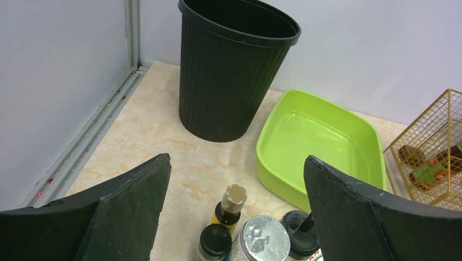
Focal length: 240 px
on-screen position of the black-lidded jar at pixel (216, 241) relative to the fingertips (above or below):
Below.
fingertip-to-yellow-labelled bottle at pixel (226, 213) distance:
7.0 inches.
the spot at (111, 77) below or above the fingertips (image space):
Above.
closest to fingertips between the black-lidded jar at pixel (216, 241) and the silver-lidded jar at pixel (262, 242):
The silver-lidded jar.
